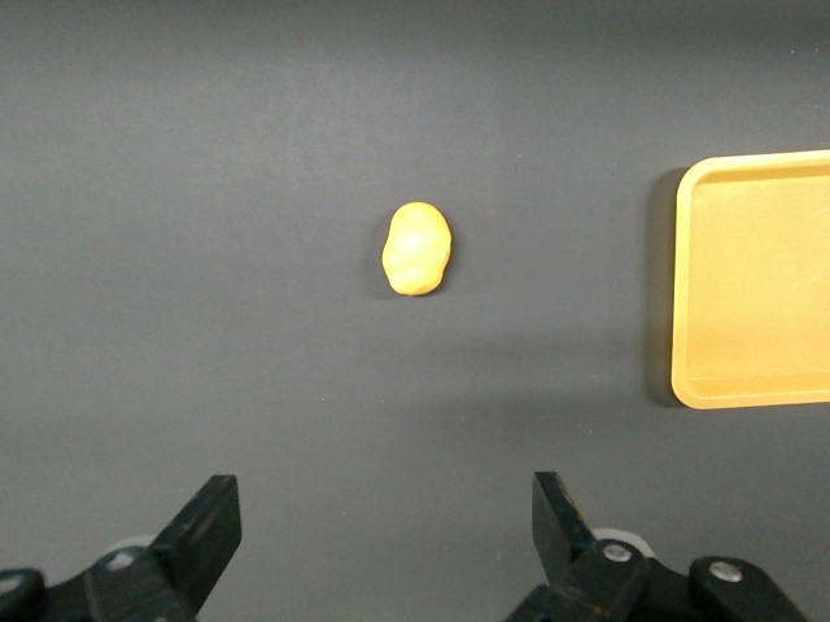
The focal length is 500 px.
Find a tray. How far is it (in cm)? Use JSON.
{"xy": [754, 213], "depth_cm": 52.3}
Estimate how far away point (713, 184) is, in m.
0.519
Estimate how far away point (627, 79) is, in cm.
50.4
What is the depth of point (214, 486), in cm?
14.2
